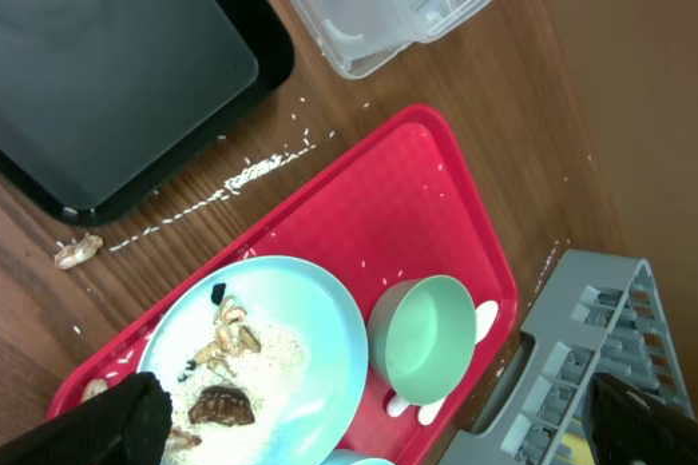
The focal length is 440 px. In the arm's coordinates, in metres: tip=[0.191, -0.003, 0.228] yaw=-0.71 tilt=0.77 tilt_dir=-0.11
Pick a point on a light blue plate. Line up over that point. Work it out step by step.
Light blue plate: pixel (288, 291)
Going straight down, the gripper lands at: (144, 275)
Offset right in the picture ≈ 0.099 m
Offset up in the picture ≈ -0.019 m
Picture right, in the arm's axes = (cos(yaw), sin(yaw)) = (cos(-0.71), sin(-0.71)) = (0.758, -0.652)
Picture up, in the arm's axes = (-sin(yaw), cos(yaw)) = (0.652, 0.758)
Move = offset right * picture right + offset up * picture up = 0.099 * (0.758, -0.652) + (-0.019) * (0.652, 0.758) = (0.063, -0.079) m
Goal = tip + move = (0.191, -0.003) + (0.063, -0.079) = (0.254, -0.082) m
Distance to move = sqrt(0.063^2 + (-0.079)^2) = 0.101 m
Lined up before moving (within 0.02 m)? 0.101 >= 0.02, so no
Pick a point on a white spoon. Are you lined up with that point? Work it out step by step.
White spoon: pixel (487, 309)
Going straight down, the gripper lands at: (144, 275)
Offset right in the picture ≈ 0.350 m
Offset up in the picture ≈ -0.065 m
Picture right, in the arm's axes = (cos(yaw), sin(yaw)) = (cos(-0.71), sin(-0.71)) = (0.758, -0.652)
Picture up, in the arm's axes = (-sin(yaw), cos(yaw)) = (0.652, 0.758)
Move = offset right * picture right + offset up * picture up = 0.350 * (0.758, -0.652) + (-0.065) * (0.652, 0.758) = (0.223, -0.277) m
Goal = tip + move = (0.191, -0.003) + (0.223, -0.277) = (0.414, -0.280) m
Distance to move = sqrt(0.223^2 + (-0.277)^2) = 0.356 m
Lined up (within 0.02 m)? 0.356 >= 0.02, so no
